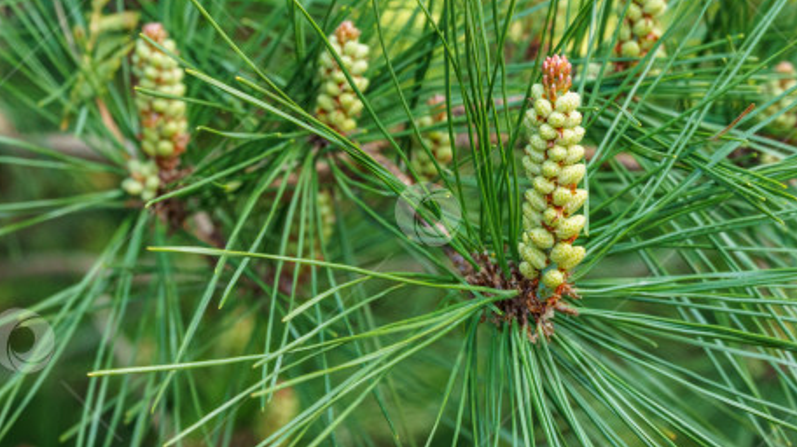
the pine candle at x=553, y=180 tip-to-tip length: 5 cm.
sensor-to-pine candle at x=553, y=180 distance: 30 cm.
